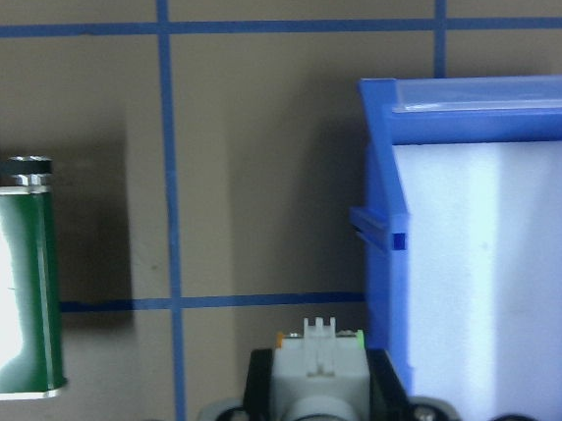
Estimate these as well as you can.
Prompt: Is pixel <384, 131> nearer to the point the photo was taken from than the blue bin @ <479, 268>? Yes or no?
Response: yes

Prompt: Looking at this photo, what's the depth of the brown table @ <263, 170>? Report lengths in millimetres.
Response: Estimated at 401 mm.

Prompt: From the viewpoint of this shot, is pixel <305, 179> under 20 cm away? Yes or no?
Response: no

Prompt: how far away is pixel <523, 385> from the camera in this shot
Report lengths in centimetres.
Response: I'd say 42.6 cm.

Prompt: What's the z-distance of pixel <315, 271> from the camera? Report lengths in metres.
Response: It's 0.414 m away.

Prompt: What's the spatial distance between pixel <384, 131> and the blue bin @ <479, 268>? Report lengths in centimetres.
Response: Around 17.7 cm.

